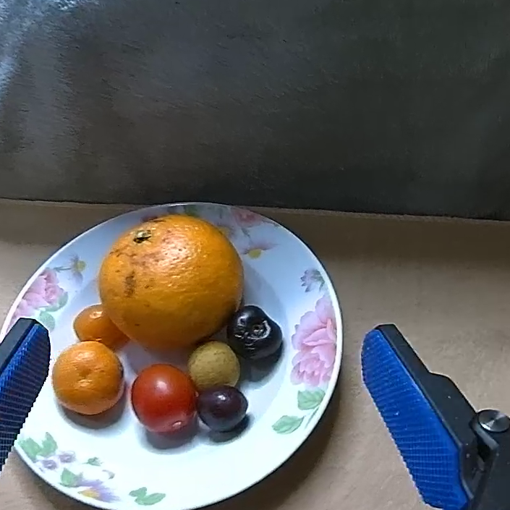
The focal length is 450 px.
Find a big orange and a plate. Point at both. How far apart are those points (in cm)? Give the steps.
Big orange: at (171, 281), depth ~ 19.7 cm
Plate: at (274, 440), depth ~ 16.2 cm
Offset in the image plane ~ 7.6 cm
Depth offset = 19.7 - 16.2 = 3.5 cm
Straight-line distance = sqrt(offset in the image plane**2 + depth offset**2) = sqrt(7.6**2 + 3.5**2) = 8.4 cm
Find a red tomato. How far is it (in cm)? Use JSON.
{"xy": [165, 396], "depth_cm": 18.2}
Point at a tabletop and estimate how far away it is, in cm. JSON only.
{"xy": [453, 272], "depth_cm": 21.4}
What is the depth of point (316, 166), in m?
0.238
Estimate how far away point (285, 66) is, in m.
0.202
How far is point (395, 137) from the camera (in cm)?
21.1
